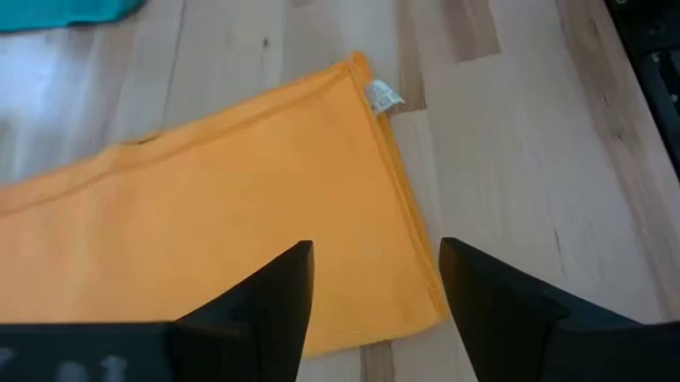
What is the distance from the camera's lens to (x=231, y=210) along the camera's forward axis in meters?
0.195

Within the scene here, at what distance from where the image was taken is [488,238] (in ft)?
0.519

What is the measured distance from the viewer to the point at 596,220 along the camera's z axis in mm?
149

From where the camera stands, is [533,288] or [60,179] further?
[60,179]

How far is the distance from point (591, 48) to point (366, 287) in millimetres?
167

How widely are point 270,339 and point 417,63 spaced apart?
0.588ft

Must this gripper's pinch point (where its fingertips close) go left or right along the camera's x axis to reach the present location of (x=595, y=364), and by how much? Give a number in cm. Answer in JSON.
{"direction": "right", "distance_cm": 2.6}

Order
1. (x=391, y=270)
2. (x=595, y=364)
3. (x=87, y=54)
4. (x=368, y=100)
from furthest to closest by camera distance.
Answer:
(x=87, y=54) > (x=368, y=100) > (x=391, y=270) > (x=595, y=364)

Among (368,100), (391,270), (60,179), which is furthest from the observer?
(60,179)

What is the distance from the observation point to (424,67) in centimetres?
19.7

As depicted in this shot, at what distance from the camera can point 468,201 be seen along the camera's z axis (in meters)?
0.166

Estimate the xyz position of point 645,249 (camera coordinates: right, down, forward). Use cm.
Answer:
(12.5, 2.3, 14.1)

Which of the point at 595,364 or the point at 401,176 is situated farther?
the point at 401,176

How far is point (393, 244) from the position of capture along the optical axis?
16.5 centimetres

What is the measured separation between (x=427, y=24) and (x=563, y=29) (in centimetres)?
7.3

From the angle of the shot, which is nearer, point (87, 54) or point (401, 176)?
point (401, 176)

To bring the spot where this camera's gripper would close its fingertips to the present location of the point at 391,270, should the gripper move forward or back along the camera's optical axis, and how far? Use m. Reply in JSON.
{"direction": "forward", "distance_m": 0.051}

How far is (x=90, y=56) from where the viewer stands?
0.288 meters

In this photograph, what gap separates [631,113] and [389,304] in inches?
5.67

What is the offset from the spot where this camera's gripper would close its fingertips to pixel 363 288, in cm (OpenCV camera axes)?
(0.0, 2.5, 5.2)

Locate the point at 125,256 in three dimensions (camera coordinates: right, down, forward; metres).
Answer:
(-0.130, 0.037, 0.204)

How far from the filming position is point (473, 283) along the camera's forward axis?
0.083 meters

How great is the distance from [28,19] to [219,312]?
432 mm

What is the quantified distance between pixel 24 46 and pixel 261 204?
32.0 centimetres

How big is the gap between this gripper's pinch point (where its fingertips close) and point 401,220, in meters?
0.061

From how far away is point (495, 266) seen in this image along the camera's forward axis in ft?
0.269

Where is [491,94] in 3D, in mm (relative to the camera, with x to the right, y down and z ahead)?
(78, -53, 181)
